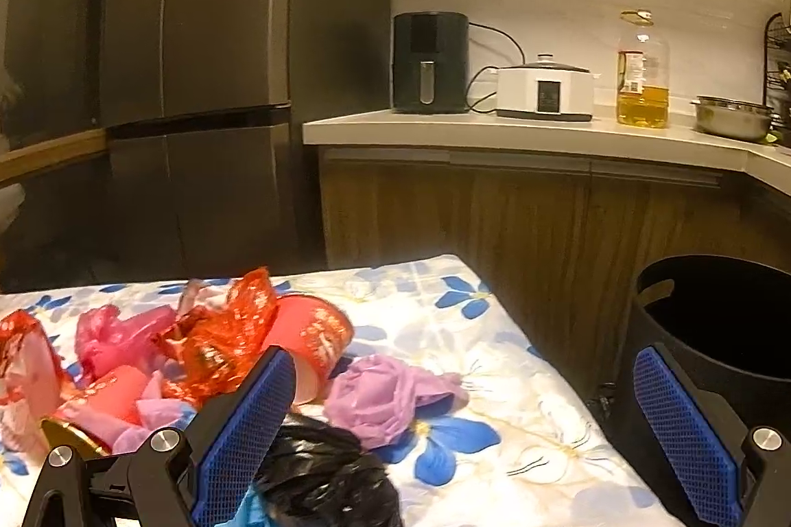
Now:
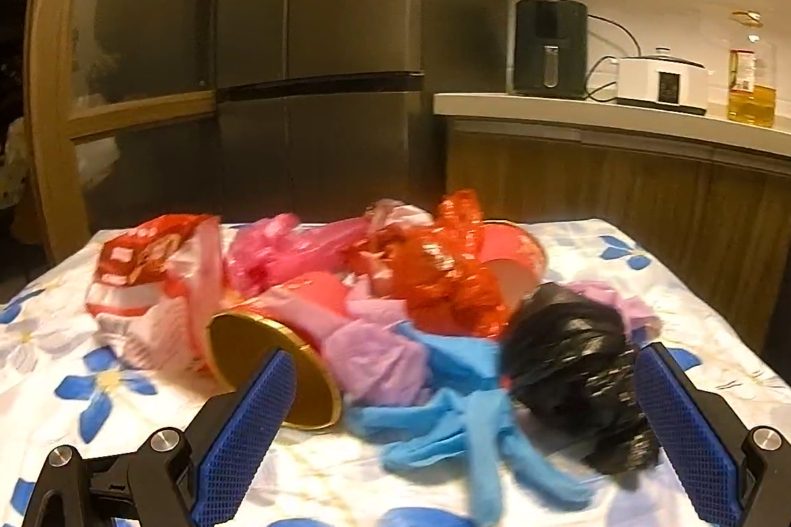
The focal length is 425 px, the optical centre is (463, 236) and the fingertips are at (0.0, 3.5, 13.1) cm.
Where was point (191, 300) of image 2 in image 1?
[29, 403]
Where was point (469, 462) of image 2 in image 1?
out of view
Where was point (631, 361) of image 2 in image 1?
[348, 477]
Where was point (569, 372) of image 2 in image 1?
[292, 487]
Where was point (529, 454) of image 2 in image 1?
out of view
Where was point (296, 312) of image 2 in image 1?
[88, 421]
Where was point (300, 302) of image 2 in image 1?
[89, 412]
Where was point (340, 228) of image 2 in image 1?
[149, 316]
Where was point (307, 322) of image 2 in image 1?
[97, 429]
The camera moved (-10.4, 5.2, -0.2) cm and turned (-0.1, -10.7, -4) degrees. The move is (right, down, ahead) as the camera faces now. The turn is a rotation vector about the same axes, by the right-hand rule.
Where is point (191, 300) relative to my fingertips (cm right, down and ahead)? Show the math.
Same point in image 1: (29, 403)
Lens distortion: too large to triangulate
Depth ≈ 18.7 cm
Right of the camera ≈ -14.2 cm
Down from the camera ≈ 3.4 cm
From the fingertips = (right, down, depth) - fingertips = (-14.2, 3.4, 18.7) - (0.0, 3.5, 13.1) = (-14.2, -0.1, 5.6) cm
Between the fingers? no
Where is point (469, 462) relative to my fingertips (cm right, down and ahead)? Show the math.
Same point in image 1: out of view, so can't triangulate
Depth ≈ 15.9 cm
Right of the camera ≈ 0.3 cm
Down from the camera ≈ 9.4 cm
From the fingertips = (right, down, depth) - fingertips = (0.3, 9.4, 15.9) - (0.0, 3.5, 13.1) = (0.3, 5.9, 2.8) cm
Between the fingers? no
